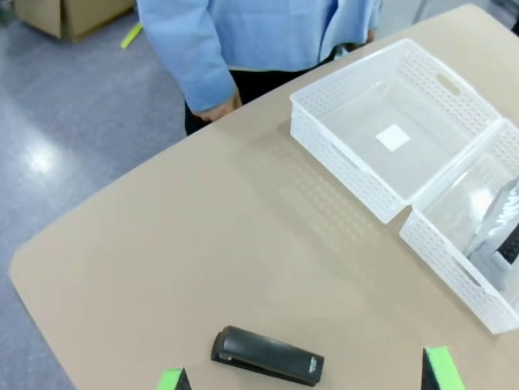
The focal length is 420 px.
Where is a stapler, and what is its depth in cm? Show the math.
Position in the image: (268, 357)
Endpoints: (214, 341), (322, 370)
Size in the image = √((322 - 214)² + (370 - 341)²) = 112 px
Actual size ≈ 11.7 cm
Distance from the camera = focal length × actual size / size in the image = 420 × 11.7 / 112 = 43.9 cm
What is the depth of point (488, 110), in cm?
60.1
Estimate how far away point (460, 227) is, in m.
0.573
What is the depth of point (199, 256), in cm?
50.0
